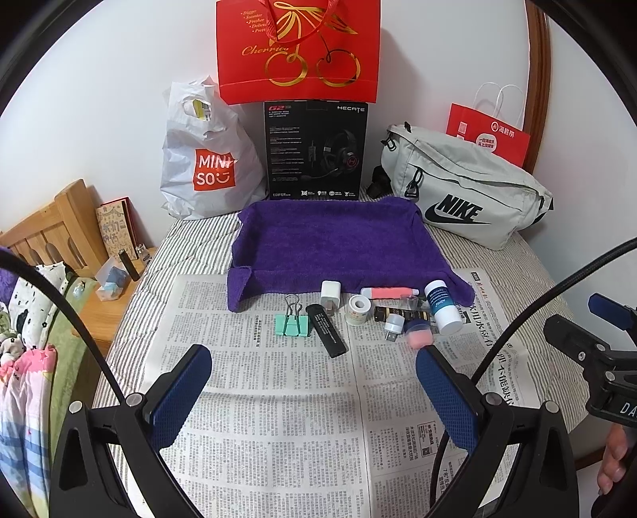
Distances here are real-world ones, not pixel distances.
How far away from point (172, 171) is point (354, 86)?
39.9 centimetres

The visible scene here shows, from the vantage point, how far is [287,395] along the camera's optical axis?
243mm

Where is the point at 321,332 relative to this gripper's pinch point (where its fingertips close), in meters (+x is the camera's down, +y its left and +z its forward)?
(0.034, -0.009, 0.165)

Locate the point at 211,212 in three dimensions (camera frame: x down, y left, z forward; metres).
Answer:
(-0.141, 0.224, 0.485)

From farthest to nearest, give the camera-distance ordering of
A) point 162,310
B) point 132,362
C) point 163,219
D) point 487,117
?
point 163,219
point 487,117
point 162,310
point 132,362

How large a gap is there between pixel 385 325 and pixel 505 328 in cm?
21.1

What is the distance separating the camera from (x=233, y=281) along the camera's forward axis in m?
0.323

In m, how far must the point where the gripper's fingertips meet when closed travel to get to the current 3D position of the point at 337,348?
0.163

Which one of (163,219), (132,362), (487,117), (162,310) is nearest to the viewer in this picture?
(132,362)

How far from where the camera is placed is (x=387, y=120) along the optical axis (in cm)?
49.7

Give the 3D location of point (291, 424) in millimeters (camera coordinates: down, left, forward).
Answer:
(151, 24, 218)

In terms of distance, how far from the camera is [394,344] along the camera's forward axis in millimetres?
295

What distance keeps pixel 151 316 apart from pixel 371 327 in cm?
32.8

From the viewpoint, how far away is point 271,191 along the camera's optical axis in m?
0.530

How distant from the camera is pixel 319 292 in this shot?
13.98 inches

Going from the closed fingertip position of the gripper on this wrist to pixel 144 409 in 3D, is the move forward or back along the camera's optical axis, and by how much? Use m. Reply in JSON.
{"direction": "back", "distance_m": 0.074}

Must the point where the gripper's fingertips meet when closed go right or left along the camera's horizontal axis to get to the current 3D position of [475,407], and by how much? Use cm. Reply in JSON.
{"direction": "right", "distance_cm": 5.3}

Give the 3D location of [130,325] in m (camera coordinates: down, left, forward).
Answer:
(0.076, 0.290, 0.299)

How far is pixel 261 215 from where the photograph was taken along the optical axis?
46.4 centimetres

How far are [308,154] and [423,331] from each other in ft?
1.333

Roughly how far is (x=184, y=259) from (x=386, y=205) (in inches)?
16.17

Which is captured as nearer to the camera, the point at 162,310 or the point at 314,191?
the point at 162,310

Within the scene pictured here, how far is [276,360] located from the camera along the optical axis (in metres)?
0.278

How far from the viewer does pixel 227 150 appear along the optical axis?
1.230 ft

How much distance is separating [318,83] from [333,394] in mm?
500

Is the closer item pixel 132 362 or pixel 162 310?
pixel 132 362

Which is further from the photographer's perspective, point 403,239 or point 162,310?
point 403,239
